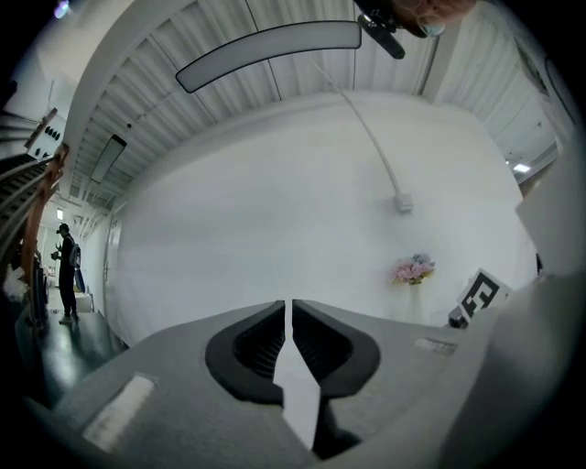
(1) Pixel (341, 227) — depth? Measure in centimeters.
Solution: 64.5 centimeters
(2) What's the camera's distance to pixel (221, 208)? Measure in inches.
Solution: 32.8 inches
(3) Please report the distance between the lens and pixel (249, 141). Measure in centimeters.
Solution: 94.3 centimeters
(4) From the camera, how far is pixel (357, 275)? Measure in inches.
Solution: 22.7 inches
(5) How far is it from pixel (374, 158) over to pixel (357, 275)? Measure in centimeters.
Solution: 68.0 centimeters
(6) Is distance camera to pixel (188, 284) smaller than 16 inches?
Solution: no
